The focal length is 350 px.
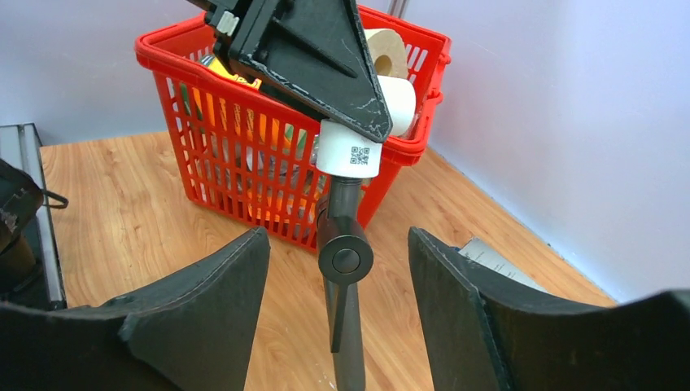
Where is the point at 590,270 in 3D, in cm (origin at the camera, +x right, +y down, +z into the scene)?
(44.3, 13.7, 61.5)

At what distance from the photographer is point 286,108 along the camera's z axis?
0.325 meters

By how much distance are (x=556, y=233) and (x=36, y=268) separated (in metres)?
0.794

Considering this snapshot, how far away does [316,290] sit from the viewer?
0.463 m

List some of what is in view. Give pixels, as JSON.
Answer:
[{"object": "water faucet", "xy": [342, 212]}]

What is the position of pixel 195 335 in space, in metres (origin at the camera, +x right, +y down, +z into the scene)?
(-0.032, 0.031, 0.075)

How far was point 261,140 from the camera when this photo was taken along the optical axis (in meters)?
0.390

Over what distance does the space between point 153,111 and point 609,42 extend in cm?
78.3

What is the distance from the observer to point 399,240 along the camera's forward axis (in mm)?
568

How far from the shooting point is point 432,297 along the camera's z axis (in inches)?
4.40

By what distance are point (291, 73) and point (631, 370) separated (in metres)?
0.161

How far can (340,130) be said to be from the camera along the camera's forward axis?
0.187 meters

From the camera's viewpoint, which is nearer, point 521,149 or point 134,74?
point 134,74

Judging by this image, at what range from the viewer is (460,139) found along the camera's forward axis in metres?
0.773

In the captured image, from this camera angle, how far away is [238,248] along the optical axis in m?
0.113

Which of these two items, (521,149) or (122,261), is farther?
(521,149)

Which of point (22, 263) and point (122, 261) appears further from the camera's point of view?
point (122, 261)

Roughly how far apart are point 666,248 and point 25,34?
39.12 inches
